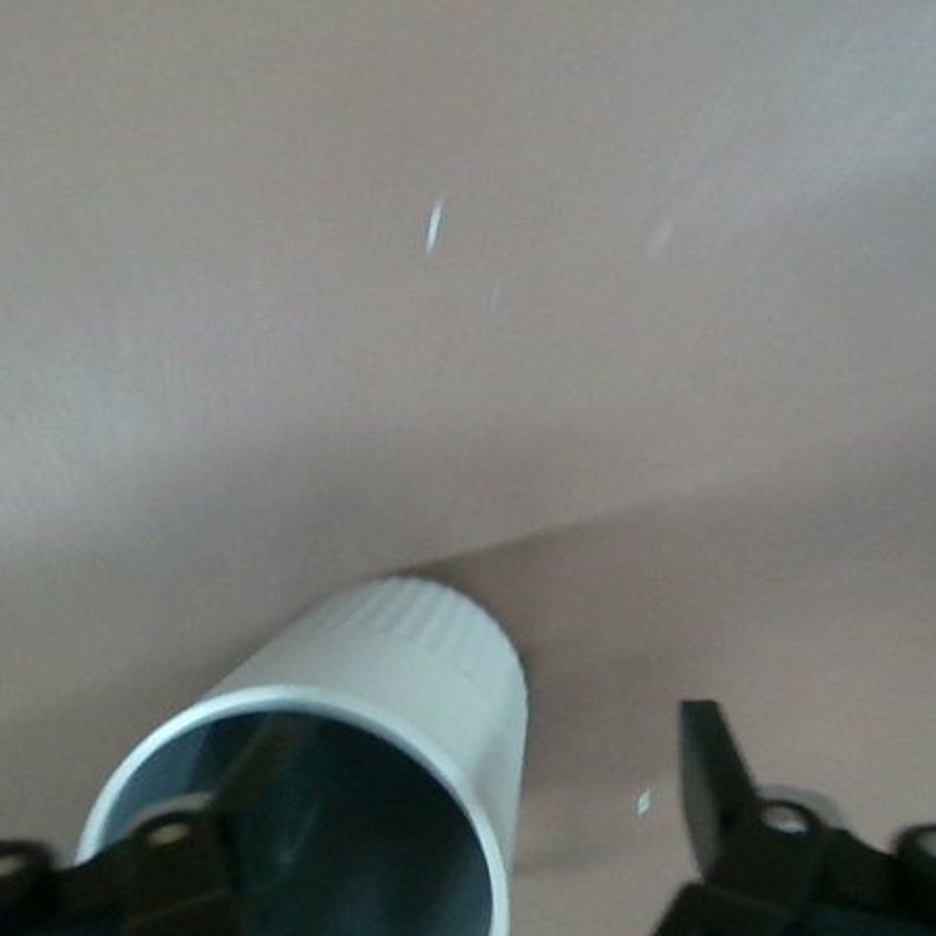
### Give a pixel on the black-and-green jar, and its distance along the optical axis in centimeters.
Black-and-green jar not visible

### Do you need to move left to be aligned with the cup at x=418, y=705?
Yes

